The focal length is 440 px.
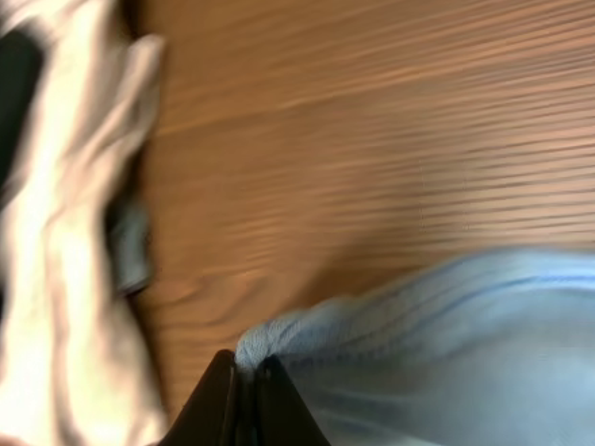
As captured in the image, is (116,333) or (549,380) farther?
(116,333)

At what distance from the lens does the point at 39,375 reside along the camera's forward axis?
21.4 centimetres

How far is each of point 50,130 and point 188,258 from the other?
0.323 ft

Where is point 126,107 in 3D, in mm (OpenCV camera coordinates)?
(-93, -63, 230)

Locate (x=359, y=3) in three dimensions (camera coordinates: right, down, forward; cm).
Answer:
(3.1, -11.3, 22.8)

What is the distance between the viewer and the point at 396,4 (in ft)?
0.73

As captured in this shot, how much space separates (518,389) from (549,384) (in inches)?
0.44

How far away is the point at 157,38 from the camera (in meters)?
0.26

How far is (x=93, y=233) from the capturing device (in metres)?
0.20

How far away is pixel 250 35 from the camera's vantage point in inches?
9.65

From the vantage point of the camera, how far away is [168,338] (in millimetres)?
245

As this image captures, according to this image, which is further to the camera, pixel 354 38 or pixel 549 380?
pixel 354 38

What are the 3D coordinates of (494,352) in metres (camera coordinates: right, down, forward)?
(0.080, 0.053, 0.189)

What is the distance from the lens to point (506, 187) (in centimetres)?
20.2

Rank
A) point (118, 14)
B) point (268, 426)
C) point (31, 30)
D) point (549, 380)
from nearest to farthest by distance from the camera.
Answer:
point (268, 426), point (549, 380), point (31, 30), point (118, 14)

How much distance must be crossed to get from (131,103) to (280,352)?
0.15m

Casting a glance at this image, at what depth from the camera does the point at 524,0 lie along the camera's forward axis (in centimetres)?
20.5

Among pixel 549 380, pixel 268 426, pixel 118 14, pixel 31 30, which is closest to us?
pixel 268 426

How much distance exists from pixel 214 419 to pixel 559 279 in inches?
6.67

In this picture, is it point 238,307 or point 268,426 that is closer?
point 268,426

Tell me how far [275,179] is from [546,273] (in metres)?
0.13

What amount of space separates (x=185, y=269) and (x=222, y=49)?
0.423 ft

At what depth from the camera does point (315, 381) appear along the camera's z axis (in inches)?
8.21
